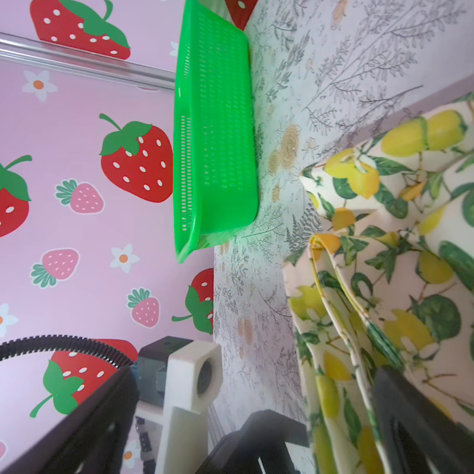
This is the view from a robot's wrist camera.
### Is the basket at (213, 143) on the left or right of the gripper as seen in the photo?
left

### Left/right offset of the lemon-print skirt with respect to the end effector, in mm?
92 mm to the right

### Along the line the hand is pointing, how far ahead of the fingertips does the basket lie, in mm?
around 294 mm

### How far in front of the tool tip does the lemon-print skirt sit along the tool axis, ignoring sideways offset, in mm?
around 34 mm

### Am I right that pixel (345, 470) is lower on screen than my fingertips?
yes

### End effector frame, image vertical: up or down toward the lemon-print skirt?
up

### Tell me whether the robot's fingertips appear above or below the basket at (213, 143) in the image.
below

